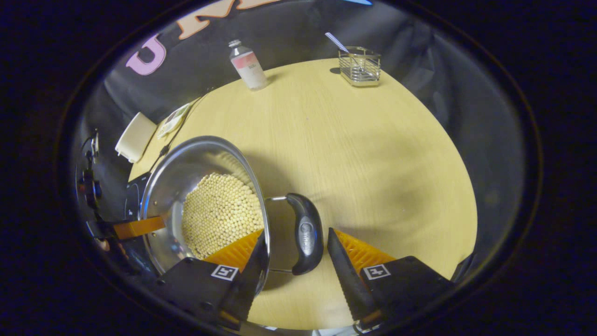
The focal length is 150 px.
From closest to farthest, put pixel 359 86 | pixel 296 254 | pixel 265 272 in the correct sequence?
pixel 265 272 → pixel 296 254 → pixel 359 86

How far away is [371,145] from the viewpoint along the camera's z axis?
20.8cm

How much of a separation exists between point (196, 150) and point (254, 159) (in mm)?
99

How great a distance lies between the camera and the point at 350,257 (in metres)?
0.088

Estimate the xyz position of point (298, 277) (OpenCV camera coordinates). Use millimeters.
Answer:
(-1, 150, 143)

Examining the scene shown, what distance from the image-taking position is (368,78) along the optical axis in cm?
25.4

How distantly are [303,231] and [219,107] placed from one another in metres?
0.452

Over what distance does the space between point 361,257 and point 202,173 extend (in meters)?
0.270

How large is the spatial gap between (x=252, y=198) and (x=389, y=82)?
1.466 ft

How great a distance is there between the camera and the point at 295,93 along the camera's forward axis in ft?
1.027

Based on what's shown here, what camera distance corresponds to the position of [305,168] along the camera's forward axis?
0.213 meters

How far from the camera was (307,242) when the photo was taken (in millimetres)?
98

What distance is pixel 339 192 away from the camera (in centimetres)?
18.7

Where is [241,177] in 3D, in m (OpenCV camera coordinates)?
(-0.083, 0.009, 0.206)

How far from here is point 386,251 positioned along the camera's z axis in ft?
0.448

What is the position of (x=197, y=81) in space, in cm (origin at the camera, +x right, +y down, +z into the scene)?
(-42.6, -42.9, 40.7)

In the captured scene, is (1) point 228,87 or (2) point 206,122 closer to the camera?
(2) point 206,122

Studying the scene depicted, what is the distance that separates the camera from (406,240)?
0.443ft

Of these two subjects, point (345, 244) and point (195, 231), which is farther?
point (195, 231)

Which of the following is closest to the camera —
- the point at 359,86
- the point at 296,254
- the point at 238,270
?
the point at 238,270

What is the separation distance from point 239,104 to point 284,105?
0.480 feet

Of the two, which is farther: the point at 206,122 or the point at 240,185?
the point at 206,122

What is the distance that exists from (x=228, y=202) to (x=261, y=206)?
0.375 ft
